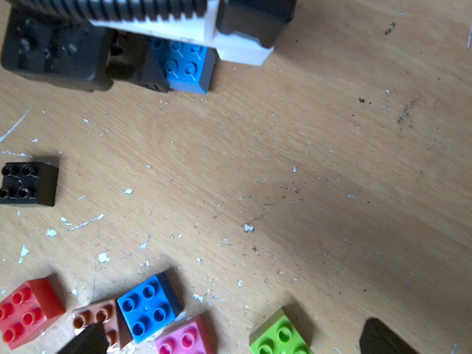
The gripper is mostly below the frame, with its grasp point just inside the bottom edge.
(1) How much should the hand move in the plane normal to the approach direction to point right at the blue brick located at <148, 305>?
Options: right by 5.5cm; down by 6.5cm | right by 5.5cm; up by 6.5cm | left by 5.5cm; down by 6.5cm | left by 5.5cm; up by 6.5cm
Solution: left by 5.5cm; down by 6.5cm
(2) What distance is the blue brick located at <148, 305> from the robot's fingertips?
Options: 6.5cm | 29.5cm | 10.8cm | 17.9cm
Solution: 10.8cm
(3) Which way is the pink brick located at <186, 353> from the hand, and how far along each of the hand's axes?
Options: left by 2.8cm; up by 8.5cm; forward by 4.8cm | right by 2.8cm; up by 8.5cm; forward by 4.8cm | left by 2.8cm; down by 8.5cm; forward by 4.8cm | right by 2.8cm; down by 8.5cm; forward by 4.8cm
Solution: left by 2.8cm; down by 8.5cm; forward by 4.8cm
